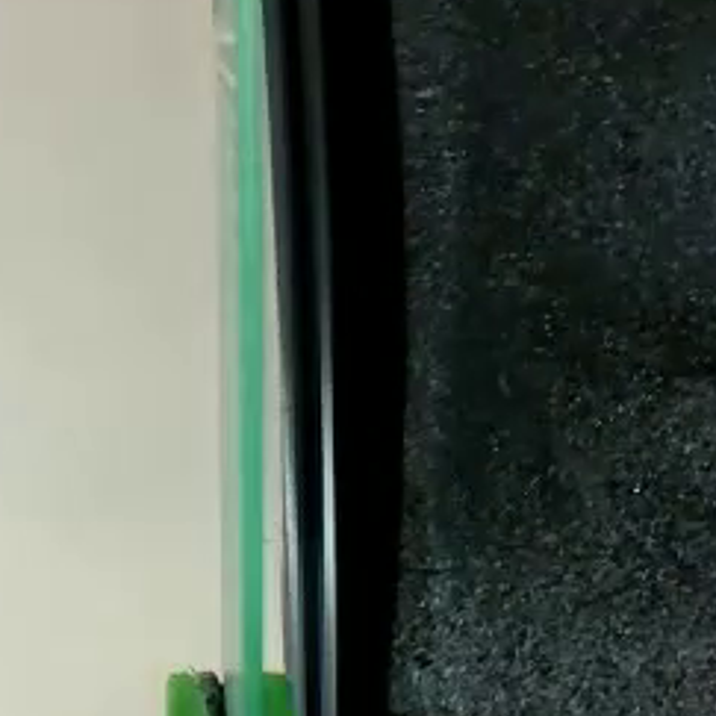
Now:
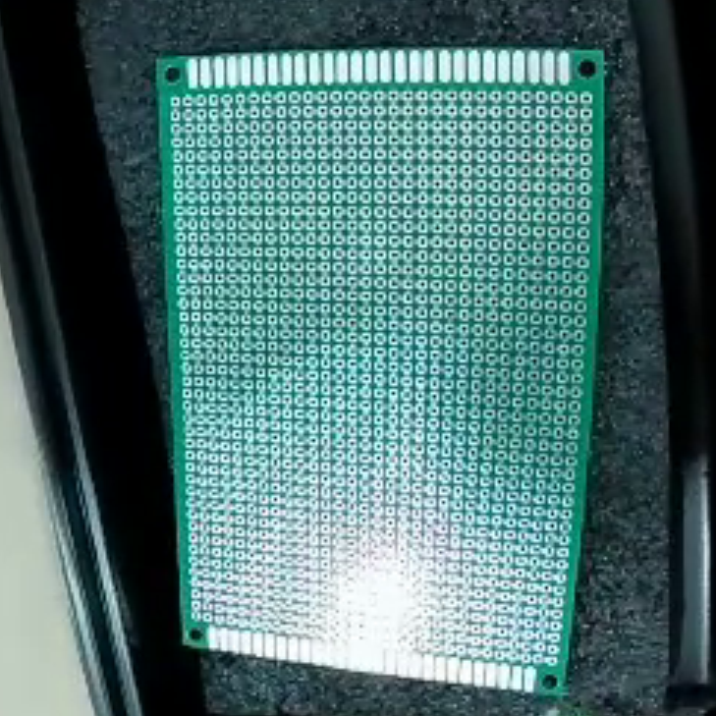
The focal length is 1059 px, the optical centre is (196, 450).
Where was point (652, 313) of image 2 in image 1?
out of view
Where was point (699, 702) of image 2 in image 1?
out of view
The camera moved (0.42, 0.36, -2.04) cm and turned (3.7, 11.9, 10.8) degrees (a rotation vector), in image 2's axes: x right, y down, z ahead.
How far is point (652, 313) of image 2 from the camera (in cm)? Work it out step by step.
In image 1: out of view, so can't triangulate
Depth: about 17.3 cm
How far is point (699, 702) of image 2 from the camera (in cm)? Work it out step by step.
In image 1: out of view, so can't triangulate
Depth: about 19.0 cm
